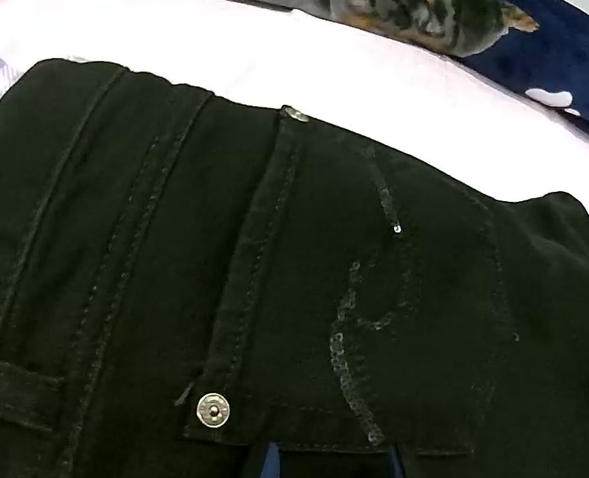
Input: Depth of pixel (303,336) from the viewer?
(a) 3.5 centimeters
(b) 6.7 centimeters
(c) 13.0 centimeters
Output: c
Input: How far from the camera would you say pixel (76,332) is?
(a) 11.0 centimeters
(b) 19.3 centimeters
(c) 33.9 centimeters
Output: a
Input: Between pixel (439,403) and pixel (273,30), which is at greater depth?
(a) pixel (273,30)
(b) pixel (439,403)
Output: a
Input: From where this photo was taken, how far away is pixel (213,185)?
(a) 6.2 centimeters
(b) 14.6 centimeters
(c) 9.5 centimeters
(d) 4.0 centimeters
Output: b
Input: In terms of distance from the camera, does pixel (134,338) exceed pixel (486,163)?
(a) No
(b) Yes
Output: a
